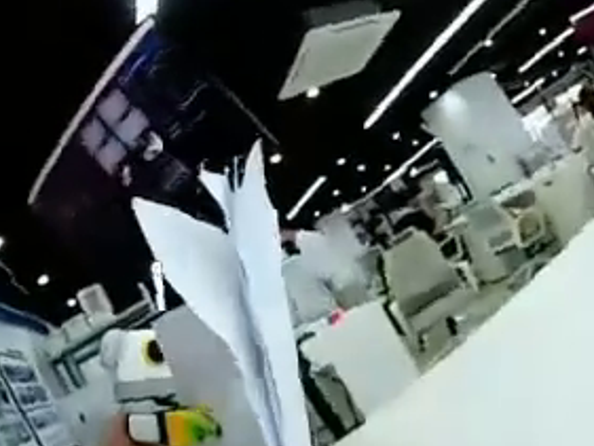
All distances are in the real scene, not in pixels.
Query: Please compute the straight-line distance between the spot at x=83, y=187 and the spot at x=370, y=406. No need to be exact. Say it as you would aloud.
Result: one hundred seventy-eight centimetres
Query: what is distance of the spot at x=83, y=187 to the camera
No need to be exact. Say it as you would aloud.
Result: ninety-six centimetres
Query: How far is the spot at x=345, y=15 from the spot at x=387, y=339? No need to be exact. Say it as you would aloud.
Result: two hundred thirty-seven centimetres
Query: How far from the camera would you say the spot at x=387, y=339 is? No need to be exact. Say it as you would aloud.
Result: two hundred twenty-three centimetres
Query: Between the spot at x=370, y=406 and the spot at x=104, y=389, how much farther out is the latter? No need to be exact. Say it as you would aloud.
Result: two hundred thirteen centimetres
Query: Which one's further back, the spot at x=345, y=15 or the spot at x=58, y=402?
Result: the spot at x=58, y=402
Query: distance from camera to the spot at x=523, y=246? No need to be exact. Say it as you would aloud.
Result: three hundred thirty-four centimetres
